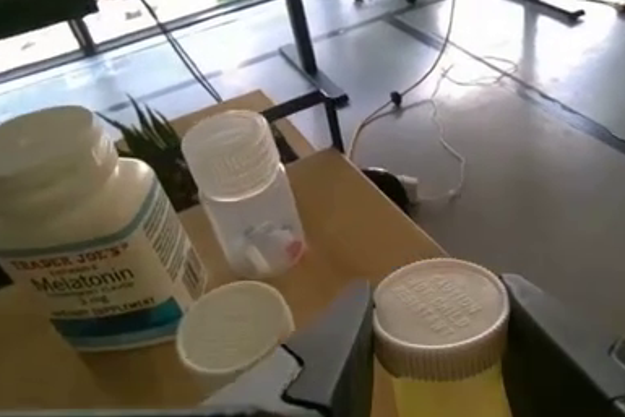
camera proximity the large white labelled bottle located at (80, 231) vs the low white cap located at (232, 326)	low white cap
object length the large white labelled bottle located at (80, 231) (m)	0.09
